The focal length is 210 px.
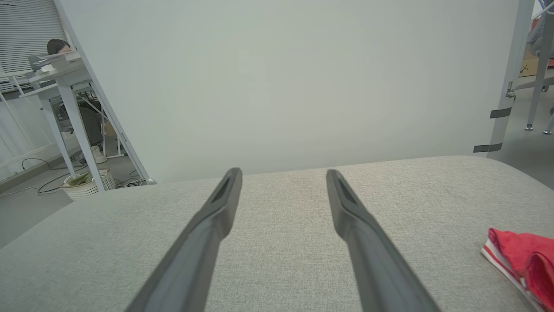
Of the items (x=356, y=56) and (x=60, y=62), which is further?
(x=60, y=62)

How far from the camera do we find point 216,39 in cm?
57.4

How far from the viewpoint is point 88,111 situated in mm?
1927

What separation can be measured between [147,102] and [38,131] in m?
2.554

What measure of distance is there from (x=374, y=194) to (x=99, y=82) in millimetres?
939

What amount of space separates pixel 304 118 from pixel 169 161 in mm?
568

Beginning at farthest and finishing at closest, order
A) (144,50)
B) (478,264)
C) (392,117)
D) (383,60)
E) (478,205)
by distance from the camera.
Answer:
(144,50) > (392,117) > (383,60) > (478,205) > (478,264)

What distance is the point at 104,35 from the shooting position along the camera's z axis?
64.1 centimetres

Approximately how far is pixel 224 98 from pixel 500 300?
67.3 centimetres

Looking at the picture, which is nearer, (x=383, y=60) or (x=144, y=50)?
(x=383, y=60)

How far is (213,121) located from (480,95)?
28.76 inches

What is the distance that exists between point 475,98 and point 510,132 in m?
0.139

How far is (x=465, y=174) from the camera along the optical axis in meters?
0.353

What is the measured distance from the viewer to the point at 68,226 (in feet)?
1.465

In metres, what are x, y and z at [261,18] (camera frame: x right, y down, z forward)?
(-0.036, -0.342, 0.525)

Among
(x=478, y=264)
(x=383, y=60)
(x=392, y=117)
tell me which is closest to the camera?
(x=478, y=264)

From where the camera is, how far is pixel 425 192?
0.329 m

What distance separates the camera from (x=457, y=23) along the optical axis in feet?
1.435

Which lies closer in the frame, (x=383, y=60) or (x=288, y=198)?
(x=288, y=198)

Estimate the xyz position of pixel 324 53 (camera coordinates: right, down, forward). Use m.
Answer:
(0.123, -0.257, 0.530)

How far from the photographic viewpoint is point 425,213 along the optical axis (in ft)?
0.946

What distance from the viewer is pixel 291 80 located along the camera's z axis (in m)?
0.582

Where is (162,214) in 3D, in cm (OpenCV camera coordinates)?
(-21.8, 11.5, 40.6)
